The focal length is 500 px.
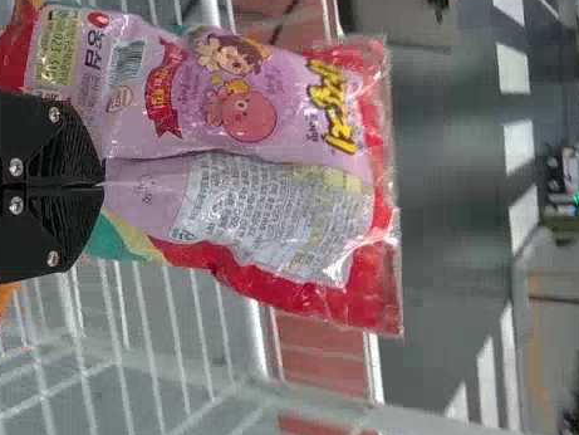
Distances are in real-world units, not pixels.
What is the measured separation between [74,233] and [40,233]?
0.053 ft

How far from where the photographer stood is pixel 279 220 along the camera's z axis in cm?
20.1

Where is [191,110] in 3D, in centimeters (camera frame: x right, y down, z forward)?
(-3.8, -4.1, 18.7)

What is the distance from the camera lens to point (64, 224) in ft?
0.51

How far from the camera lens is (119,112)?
18.5cm

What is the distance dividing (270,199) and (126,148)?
0.06 metres

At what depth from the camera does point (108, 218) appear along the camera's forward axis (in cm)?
19.3

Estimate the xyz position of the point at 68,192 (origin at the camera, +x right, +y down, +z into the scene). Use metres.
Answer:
(-0.071, -0.008, 0.155)

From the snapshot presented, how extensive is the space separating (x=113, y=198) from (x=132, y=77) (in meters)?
0.05

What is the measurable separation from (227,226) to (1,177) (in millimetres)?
86

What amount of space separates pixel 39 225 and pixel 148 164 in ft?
0.17

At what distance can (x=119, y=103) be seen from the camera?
186mm

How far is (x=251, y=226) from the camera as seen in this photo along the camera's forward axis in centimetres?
19.8

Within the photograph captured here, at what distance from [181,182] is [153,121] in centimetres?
2.7

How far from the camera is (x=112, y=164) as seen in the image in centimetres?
18.1

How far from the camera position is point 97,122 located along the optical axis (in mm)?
184

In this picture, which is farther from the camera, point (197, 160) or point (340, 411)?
point (340, 411)

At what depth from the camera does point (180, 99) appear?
7.40 inches

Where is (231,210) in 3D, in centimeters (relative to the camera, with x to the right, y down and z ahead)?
(-2.3, -0.3, 19.2)

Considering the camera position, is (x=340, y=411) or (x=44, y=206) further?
(x=340, y=411)
